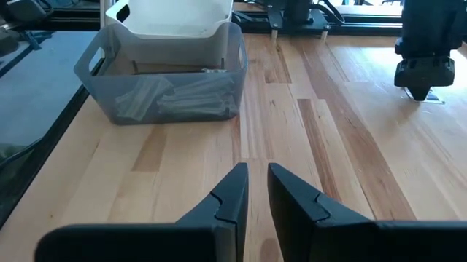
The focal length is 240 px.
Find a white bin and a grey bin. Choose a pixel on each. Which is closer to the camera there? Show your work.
White bin: pixel (157, 19), depth ≈ 46.8 cm
Grey bin: pixel (144, 94), depth ≈ 28.0 cm
Depths: 28.0 < 46.8
Closer to the camera: grey bin
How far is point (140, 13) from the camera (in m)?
0.449
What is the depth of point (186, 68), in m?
0.396
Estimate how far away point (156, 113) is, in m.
0.303
